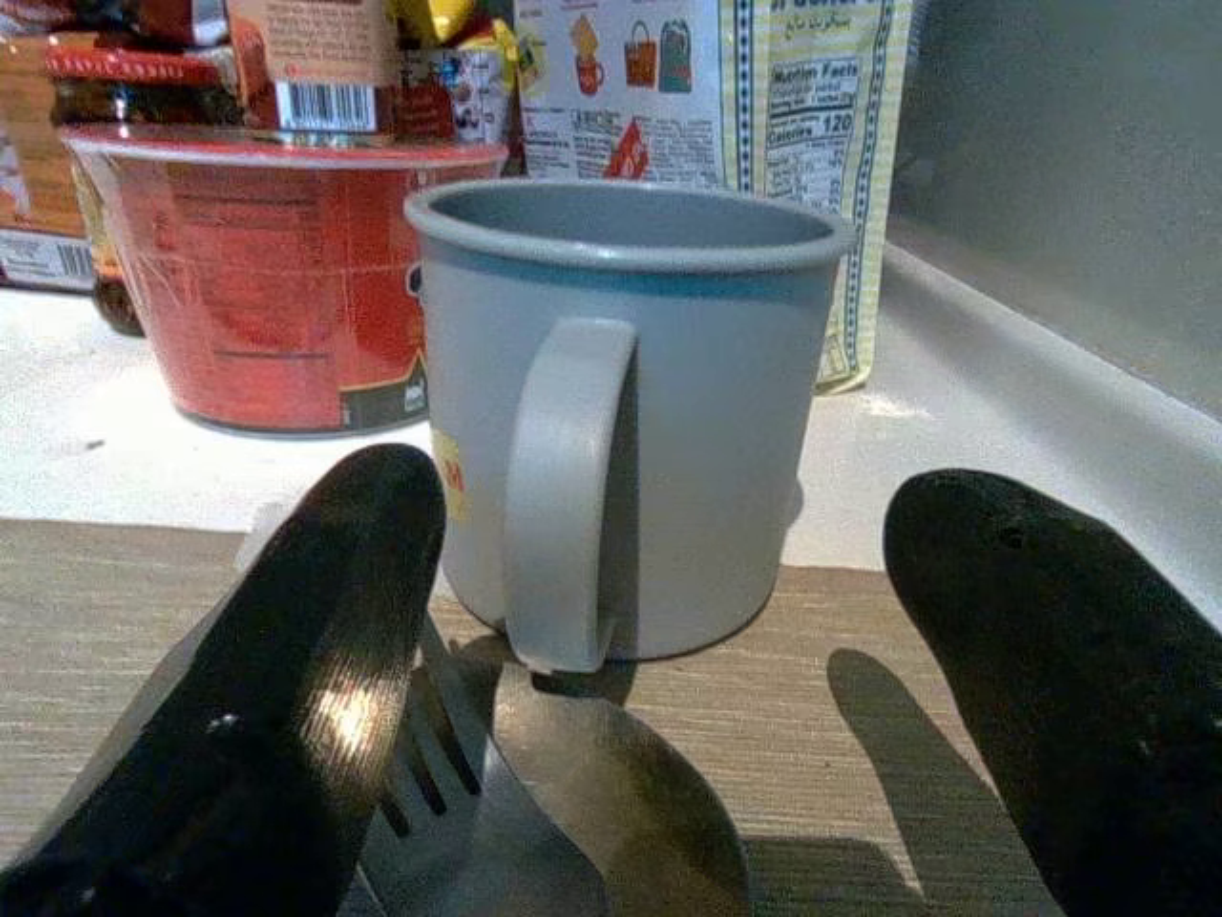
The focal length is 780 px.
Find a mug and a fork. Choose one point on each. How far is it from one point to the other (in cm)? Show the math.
Mug: pixel (625, 329), depth ≈ 10.9 cm
Fork: pixel (461, 841), depth ≈ 10.3 cm
Gap in the image plane ≈ 7.3 cm
Depth gap = 10.9 - 10.3 = 0.6 cm
Straight-line distance = √(gap in the image plane² + depth gap²) = √(7.3² + 0.6²) = 7.3 cm
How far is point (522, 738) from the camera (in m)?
0.113
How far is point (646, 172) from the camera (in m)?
0.261
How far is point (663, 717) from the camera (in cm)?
13.1
